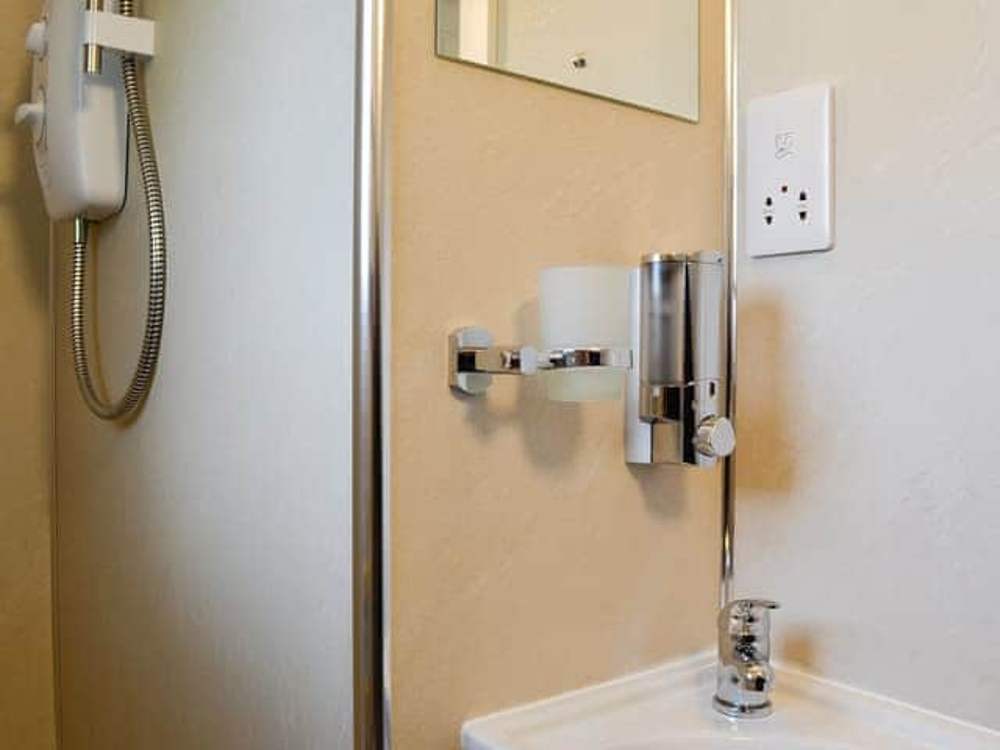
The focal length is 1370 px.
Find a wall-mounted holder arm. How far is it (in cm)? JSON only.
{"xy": [516, 360], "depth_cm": 108.3}
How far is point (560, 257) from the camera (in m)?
1.174
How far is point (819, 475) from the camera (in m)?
1.238
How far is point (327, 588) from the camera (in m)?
1.104
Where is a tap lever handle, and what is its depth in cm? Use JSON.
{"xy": [747, 614], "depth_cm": 117.0}
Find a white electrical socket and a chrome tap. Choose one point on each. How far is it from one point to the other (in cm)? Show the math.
White electrical socket: pixel (789, 172), depth: about 125.0 cm
Chrome tap: pixel (744, 660), depth: about 115.3 cm
Offset in the image plane: about 42.8 cm
Depth offset = 125.0 - 115.3 = 9.7 cm
Total distance = sqrt(offset in the image plane^2 + depth offset^2) = sqrt(42.8^2 + 9.7^2) = 43.9 cm
